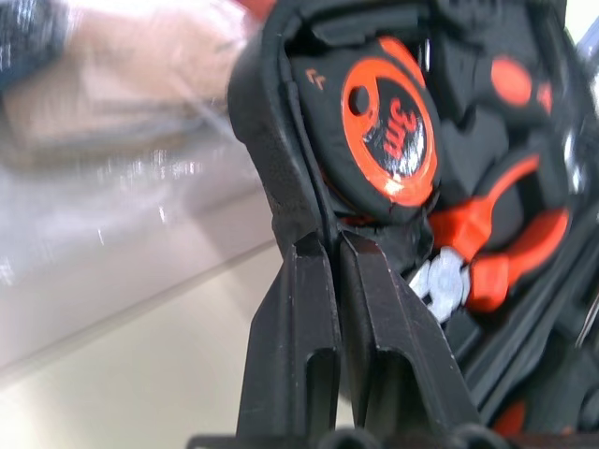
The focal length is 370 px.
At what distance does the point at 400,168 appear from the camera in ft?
0.37

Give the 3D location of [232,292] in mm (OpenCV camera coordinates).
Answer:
(-34, 34, 186)

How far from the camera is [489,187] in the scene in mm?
152

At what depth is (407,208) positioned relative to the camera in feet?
0.38

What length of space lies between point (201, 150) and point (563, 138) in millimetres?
215

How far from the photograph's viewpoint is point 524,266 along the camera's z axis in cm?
16.0

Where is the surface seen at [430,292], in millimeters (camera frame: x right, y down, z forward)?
(45, 23, 128)

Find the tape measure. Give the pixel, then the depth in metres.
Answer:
(388, 130), 0.111 metres

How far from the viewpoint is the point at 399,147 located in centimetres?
11.4

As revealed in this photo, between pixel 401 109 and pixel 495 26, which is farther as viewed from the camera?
pixel 495 26

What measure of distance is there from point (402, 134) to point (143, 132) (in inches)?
6.84

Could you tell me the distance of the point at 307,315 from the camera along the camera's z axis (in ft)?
0.21

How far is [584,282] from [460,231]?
10.0cm

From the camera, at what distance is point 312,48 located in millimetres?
102

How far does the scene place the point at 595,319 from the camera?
175 mm

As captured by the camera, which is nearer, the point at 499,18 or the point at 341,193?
the point at 341,193

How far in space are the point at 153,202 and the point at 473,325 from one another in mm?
176

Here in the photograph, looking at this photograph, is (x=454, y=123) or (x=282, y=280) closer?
(x=282, y=280)
